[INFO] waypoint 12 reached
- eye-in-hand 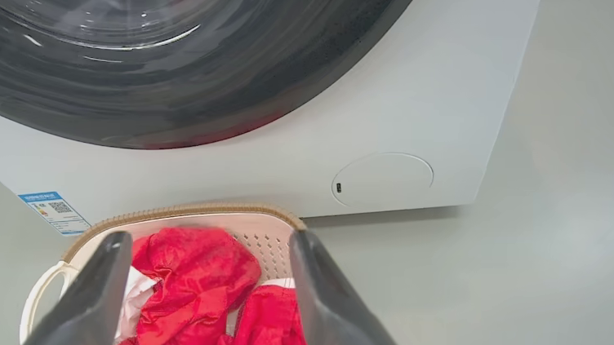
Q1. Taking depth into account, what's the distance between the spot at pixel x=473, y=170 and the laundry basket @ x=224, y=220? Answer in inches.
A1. 11.6 inches

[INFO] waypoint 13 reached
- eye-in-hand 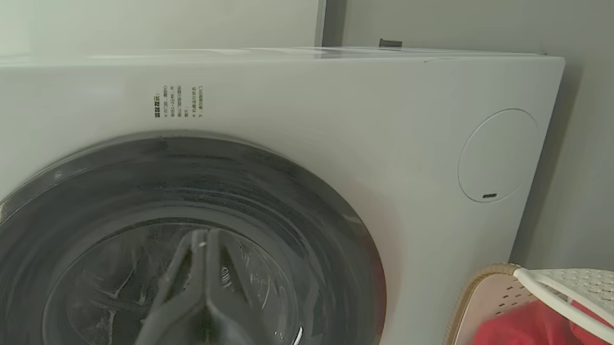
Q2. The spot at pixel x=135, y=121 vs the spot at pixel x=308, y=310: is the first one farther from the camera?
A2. no

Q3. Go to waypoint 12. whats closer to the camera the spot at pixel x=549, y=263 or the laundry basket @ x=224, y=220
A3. the laundry basket @ x=224, y=220

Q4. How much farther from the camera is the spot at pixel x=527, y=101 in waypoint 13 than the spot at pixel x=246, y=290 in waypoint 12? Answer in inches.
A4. 3.7 inches

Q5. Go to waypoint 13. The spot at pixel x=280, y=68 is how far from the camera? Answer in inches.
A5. 17.5 inches

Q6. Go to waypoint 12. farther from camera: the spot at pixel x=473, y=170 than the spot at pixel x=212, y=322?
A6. yes

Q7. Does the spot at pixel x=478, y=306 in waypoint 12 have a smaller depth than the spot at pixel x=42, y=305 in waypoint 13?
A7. no

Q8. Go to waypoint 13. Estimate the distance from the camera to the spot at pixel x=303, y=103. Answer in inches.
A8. 18.1 inches

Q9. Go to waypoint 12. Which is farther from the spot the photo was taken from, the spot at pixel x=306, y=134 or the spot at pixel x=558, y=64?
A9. the spot at pixel x=558, y=64

